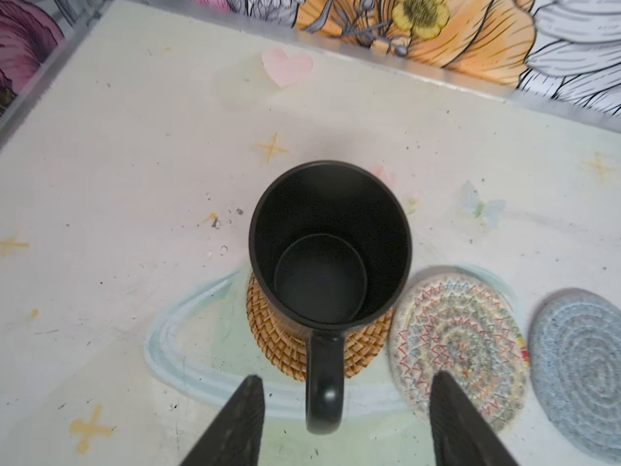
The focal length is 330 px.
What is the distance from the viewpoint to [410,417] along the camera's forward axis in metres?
0.229

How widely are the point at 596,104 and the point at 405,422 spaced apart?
393 millimetres

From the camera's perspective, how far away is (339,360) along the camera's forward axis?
161 mm

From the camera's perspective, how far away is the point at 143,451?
0.224 metres

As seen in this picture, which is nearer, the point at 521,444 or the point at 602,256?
the point at 521,444

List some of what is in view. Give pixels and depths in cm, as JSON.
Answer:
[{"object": "black mug", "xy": [328, 238], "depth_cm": 25.8}, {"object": "tan rattan coaster", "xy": [278, 350], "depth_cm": 23.8}]

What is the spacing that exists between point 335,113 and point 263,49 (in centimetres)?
10.2

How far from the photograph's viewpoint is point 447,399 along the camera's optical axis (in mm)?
81

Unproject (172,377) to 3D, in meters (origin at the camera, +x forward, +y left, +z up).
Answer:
(0.237, 0.088, -0.087)

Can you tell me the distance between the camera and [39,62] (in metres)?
0.373

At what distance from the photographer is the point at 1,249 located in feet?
0.865

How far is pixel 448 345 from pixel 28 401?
0.272 meters

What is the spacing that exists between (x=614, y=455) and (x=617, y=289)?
0.395ft

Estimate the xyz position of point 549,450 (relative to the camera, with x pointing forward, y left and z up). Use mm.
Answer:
(222, -166, -140)

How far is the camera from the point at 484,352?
0.777 ft

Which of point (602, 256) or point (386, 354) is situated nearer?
point (386, 354)

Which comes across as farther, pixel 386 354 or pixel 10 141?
pixel 10 141

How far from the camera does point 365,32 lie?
354 millimetres
